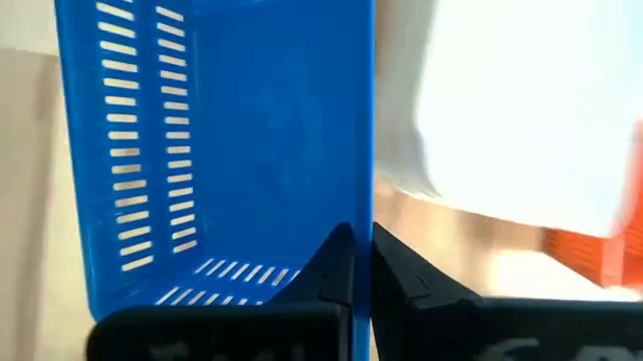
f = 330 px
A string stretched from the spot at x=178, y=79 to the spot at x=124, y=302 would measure 4.4 in.
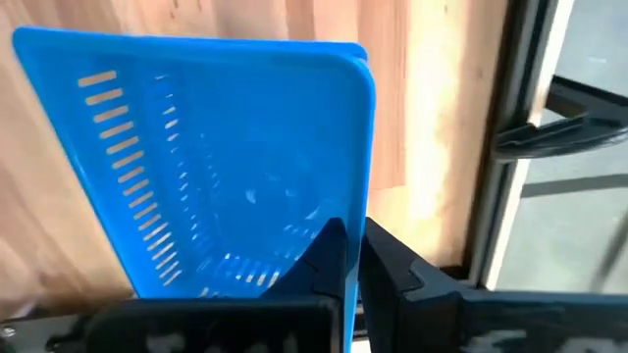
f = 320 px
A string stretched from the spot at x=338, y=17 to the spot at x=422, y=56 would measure 2.5 in.
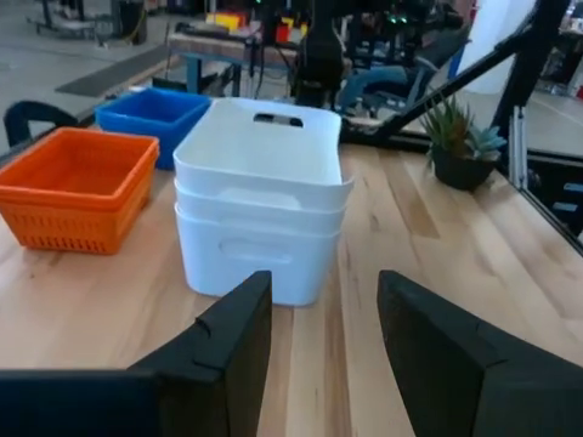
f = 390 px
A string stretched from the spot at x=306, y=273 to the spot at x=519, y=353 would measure 10.5 in.
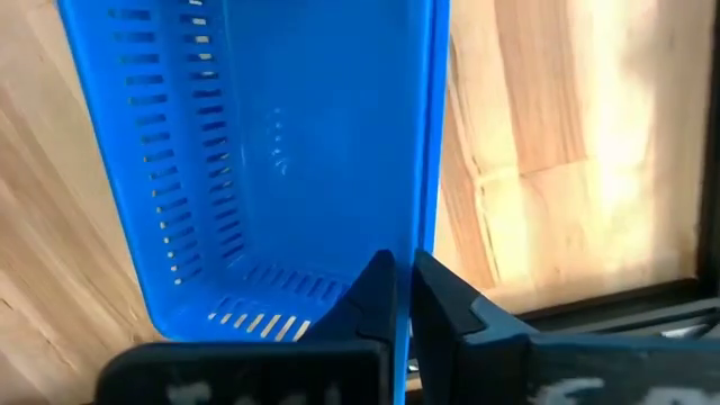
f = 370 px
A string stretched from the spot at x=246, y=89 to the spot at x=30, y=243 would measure 7.7 in.
